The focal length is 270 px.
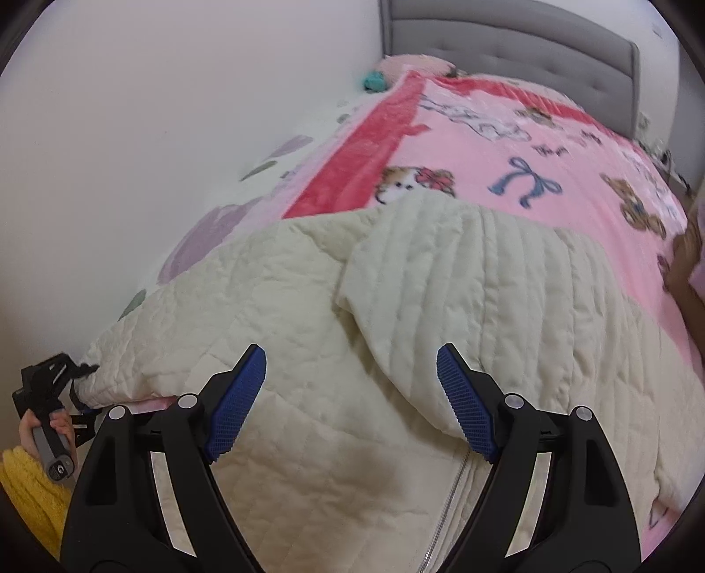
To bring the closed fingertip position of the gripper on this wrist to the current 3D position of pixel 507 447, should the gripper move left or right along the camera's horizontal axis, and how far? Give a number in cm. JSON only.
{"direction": "right", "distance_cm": 3.9}

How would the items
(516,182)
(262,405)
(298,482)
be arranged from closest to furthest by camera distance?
(298,482) < (262,405) < (516,182)

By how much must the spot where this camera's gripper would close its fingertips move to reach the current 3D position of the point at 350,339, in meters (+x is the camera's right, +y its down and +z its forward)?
(-0.002, 0.014, 0.096)

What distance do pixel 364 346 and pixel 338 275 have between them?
0.269 ft

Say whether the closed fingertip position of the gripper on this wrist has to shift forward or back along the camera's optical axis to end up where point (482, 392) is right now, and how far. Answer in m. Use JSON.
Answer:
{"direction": "back", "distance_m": 0.054}

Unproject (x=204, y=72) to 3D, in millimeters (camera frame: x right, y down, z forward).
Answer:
(-321, -452, 393)

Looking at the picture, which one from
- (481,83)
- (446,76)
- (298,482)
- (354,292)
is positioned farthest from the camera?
(446,76)

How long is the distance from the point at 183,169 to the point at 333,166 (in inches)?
12.80

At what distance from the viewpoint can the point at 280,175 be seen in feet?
1.882

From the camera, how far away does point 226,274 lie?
27.1cm

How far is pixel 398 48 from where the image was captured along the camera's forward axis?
1086mm

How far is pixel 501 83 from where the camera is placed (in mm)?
788

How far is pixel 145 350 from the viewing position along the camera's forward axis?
213 mm

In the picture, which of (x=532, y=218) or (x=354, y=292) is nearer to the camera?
(x=354, y=292)

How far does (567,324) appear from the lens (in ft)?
0.529

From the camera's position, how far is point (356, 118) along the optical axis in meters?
0.605

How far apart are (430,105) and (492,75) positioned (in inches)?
24.91

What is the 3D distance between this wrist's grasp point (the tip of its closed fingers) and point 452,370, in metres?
0.051

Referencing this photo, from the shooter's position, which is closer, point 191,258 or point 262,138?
point 191,258

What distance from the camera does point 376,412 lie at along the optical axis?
18.6 cm

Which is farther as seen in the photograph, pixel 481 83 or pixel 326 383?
pixel 481 83

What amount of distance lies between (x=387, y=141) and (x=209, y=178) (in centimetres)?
41.0

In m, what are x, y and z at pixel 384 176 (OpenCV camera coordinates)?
(0.056, -0.171, 0.428)

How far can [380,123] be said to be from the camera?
604 millimetres

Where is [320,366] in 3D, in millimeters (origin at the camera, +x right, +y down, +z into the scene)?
(-26, 71, 213)

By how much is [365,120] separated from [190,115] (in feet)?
1.383

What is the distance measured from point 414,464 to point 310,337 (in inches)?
5.28
